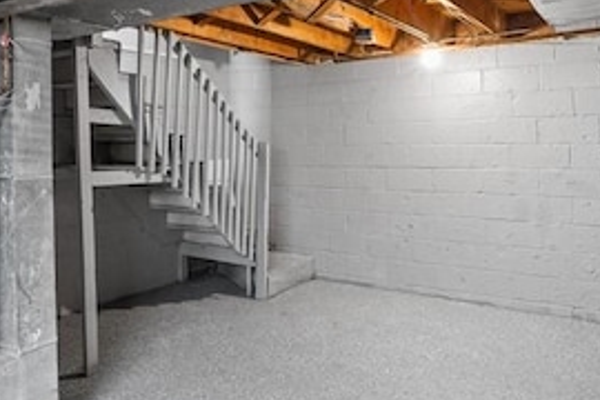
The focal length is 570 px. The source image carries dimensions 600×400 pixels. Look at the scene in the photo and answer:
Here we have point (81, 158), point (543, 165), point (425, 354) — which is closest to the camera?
point (81, 158)

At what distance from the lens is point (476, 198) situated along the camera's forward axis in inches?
190

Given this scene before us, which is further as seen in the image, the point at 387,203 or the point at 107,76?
the point at 387,203

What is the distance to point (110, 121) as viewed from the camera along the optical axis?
3.33 metres

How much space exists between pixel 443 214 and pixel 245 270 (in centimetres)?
169

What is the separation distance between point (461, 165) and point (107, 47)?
298cm

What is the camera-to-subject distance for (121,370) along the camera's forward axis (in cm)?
318

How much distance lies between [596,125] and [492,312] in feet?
5.03

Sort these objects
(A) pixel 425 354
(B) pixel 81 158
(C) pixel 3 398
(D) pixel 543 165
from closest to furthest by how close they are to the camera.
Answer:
1. (C) pixel 3 398
2. (B) pixel 81 158
3. (A) pixel 425 354
4. (D) pixel 543 165

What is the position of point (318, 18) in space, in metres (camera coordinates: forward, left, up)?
(3.96, -0.10, 1.28)

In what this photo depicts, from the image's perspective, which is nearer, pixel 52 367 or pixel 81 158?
pixel 52 367

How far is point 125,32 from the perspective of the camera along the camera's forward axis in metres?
3.54

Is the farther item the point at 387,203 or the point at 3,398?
the point at 387,203

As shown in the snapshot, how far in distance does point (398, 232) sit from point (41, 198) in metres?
3.48

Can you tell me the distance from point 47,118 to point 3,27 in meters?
0.41

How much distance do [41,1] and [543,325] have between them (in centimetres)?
393

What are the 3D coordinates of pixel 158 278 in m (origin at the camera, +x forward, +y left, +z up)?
(4.94, 1.27, -0.67)

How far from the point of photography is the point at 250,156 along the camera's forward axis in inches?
182

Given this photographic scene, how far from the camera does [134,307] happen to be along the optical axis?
4323 millimetres

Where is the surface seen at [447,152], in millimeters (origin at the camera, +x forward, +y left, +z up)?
(4898, -1140, 422)

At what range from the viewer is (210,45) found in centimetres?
499

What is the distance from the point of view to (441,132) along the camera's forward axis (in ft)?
16.1

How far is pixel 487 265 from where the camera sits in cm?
484
